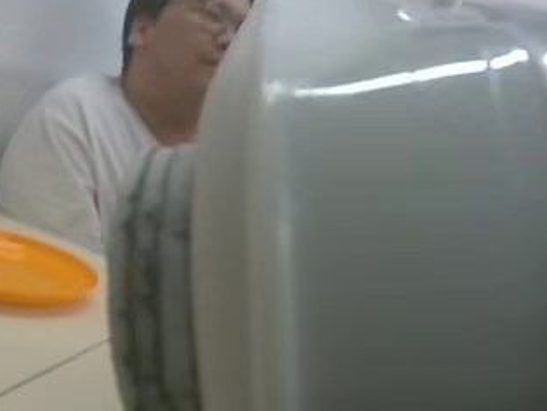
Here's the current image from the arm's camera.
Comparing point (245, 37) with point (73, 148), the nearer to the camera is point (245, 37).
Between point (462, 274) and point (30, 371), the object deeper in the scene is point (30, 371).
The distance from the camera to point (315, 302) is 49 mm.
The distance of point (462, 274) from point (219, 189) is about 20 mm.
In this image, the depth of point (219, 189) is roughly 54 mm.
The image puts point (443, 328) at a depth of 49 mm.
